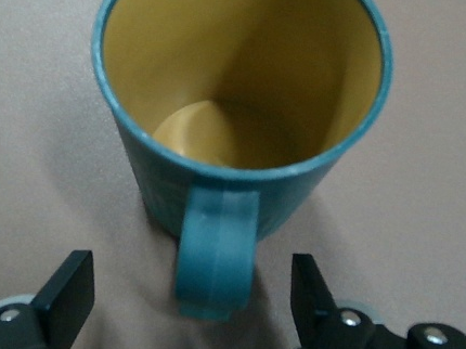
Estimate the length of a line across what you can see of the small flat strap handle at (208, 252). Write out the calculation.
Physical size ≈ 1.8 cm
Opposite edges: (178, 250), (254, 257)
Apparent size = √((254 − 178)² + (257 − 250)²) = 76 px
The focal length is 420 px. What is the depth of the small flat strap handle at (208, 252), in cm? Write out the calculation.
Depth = focal length × physical size / apparent size = 420 × 1.8 / 76 = 9.9 cm
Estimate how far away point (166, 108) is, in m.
0.199
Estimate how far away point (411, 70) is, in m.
0.236
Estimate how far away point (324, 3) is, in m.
0.138
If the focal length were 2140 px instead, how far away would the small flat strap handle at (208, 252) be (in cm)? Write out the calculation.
Depth = focal length × physical size / apparent size = 2140 × 1.8 / 76 = 50.7 cm
